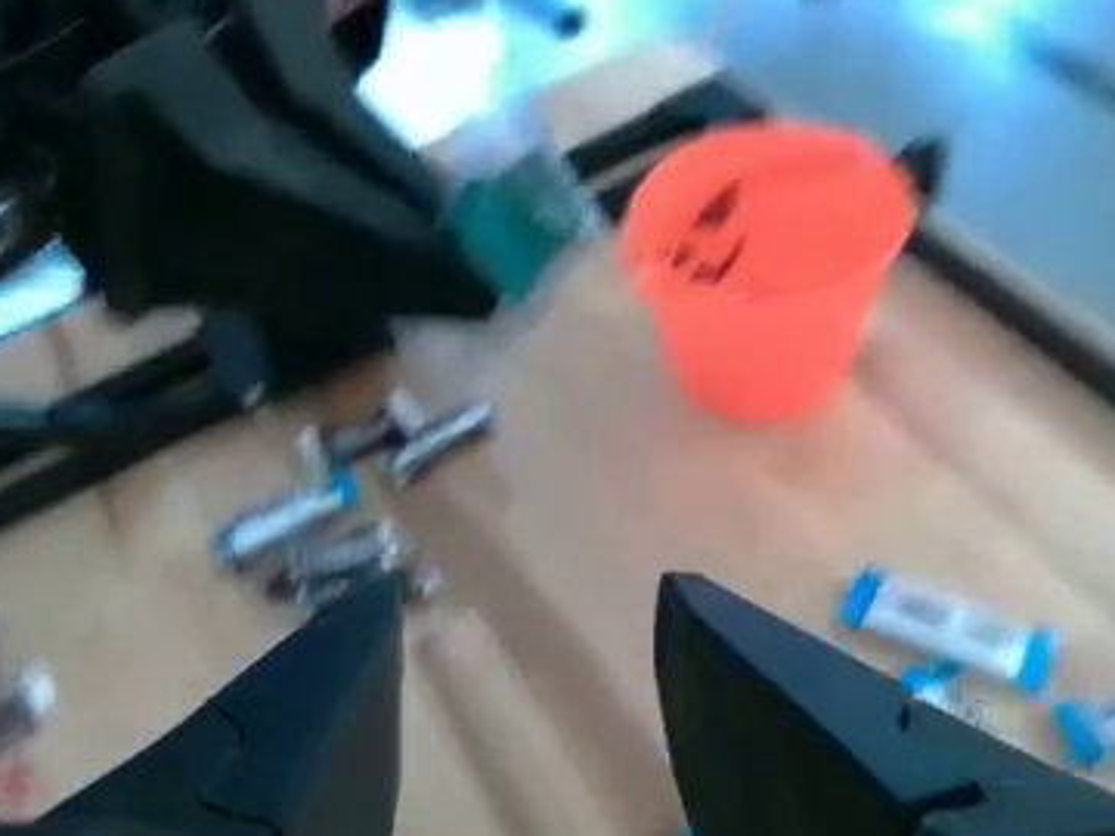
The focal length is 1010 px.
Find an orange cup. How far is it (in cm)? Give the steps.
Location: (763, 230)
Endpoints: (692, 395), (810, 125)
Size in the image = sqrt((810 - 692)^2 + (395 - 125)^2) = 295 px
Actual size: about 16.9 cm
Distance = focal length * actual size / size in the image = 1010 * 16.9 / 295 = 57.9 cm
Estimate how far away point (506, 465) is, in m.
0.619
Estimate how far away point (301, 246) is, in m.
0.188
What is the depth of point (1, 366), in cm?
76.5
